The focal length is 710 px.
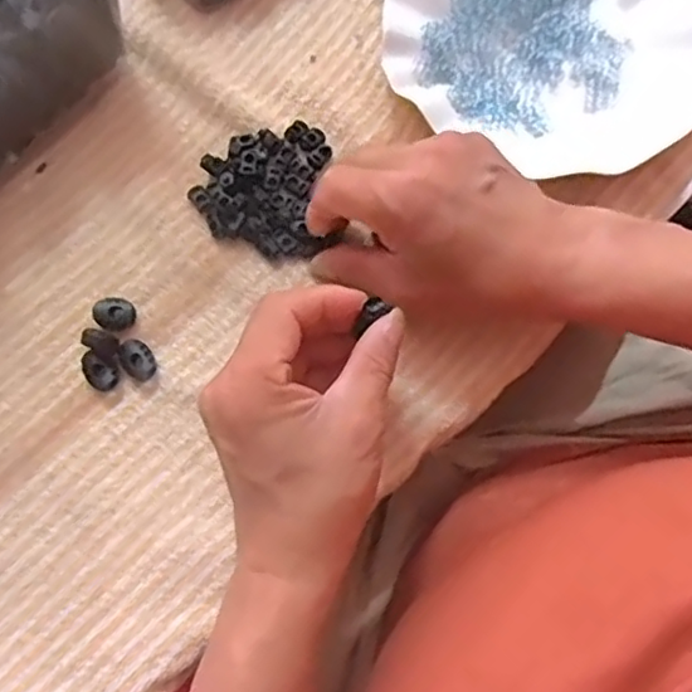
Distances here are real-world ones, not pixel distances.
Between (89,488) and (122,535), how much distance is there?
0.030 metres

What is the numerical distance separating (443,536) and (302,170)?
22.3 cm

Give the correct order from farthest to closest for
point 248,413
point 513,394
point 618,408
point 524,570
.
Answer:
point 513,394
point 618,408
point 524,570
point 248,413

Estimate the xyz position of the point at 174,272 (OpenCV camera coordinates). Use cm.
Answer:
(-9.6, -4.1, 39.3)

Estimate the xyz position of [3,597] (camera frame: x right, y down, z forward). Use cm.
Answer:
(-17.7, 12.9, 34.8)

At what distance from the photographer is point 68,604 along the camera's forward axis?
347 millimetres

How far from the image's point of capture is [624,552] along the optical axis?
0.314 meters

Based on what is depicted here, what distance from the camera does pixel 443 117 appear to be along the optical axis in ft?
1.322

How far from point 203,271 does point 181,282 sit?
0.53 inches

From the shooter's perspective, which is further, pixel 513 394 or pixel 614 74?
pixel 513 394

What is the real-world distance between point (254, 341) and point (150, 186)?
160 mm

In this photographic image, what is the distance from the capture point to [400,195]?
12.47 inches

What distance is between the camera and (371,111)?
1.392ft

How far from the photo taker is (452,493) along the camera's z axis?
0.431m

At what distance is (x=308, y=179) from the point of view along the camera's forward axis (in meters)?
0.406

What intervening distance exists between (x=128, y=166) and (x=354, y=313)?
176 mm

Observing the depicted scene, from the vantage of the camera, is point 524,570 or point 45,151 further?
point 45,151

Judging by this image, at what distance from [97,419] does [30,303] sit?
0.254 ft

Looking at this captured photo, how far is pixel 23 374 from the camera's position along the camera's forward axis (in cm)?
37.5

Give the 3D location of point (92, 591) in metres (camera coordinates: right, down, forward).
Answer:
(-0.130, 0.126, 0.349)

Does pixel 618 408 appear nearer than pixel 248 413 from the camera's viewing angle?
No

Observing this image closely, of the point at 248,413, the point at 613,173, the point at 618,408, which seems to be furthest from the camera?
the point at 618,408

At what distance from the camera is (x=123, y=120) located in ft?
1.351
